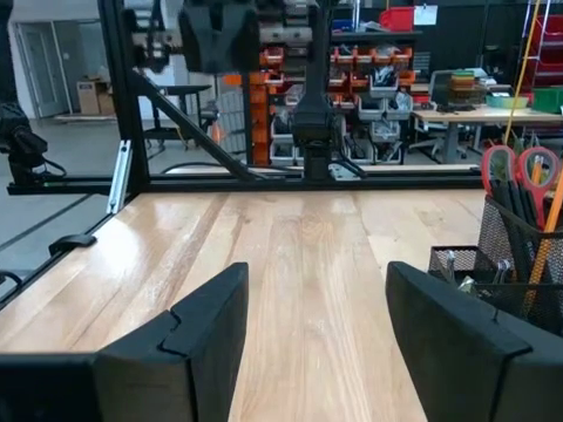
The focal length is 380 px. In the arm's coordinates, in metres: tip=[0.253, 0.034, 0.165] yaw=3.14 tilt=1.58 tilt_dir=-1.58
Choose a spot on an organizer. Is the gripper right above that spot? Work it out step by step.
Organizer: pixel (542, 287)
Spot straight below the gripper: below the picture
Gap right in the picture ≈ 0.213 m
Gap up in the picture ≈ 0.186 m
Picture right, in the arm's axes = (cos(yaw), sin(yaw)) = (cos(3.14), sin(3.14)) = (-1.000, 0.002)
Picture up, in the arm's axes = (-sin(yaw), cos(yaw)) = (-0.002, -1.000)
Move = gap right · picture right + gap up · picture up = 0.213 · (-1.000, 0.002) + 0.186 · (-0.002, -1.000) = (-0.213, -0.186) m
New position = tip + move = (0.253, 0.034) + (-0.213, -0.186) = (0.040, -0.152) m
Length of the move = √((-0.213)² + (-0.186)²) = 0.283 m
Lined up (within 0.02 m)? 0.283 ≥ 0.02, so no
